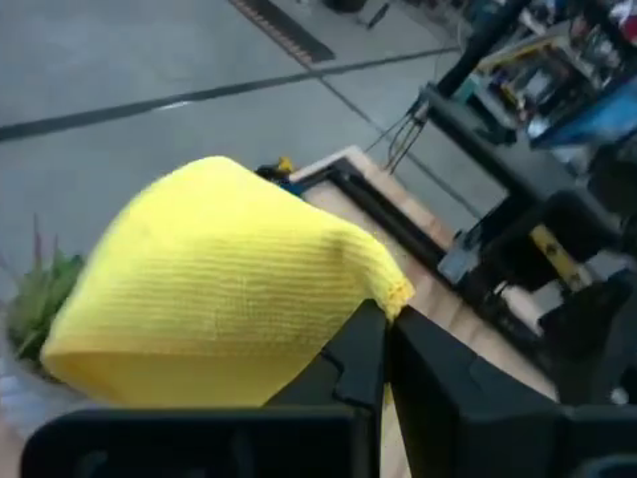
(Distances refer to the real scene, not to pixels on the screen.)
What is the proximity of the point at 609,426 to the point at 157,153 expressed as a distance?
1990 millimetres

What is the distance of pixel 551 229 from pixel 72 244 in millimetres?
1506

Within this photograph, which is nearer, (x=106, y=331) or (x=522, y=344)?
(x=106, y=331)

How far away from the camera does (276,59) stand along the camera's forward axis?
9.539 ft

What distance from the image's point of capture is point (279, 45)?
120.75 inches

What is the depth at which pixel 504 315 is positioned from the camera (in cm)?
81.1

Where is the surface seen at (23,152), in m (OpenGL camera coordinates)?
(-1.037, 0.306, -1.571)

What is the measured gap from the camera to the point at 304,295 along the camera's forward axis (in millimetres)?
110

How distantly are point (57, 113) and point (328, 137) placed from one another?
1356 mm

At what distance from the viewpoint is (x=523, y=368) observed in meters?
0.762

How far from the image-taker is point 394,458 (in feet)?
1.751

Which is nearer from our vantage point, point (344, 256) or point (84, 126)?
point (344, 256)

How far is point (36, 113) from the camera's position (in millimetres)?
1714

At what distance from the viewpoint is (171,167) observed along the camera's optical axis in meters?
1.834

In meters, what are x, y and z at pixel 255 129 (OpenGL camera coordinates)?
(-0.326, 0.573, -2.280)

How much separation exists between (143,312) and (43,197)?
164.0 cm

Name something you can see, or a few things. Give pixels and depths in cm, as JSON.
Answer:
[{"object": "cloth", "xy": [203, 299], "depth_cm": 11.3}, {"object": "yellow towel", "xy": [236, 286], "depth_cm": 11.2}]

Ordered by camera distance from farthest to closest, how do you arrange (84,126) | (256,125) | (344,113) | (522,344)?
(344,113) > (256,125) > (84,126) > (522,344)
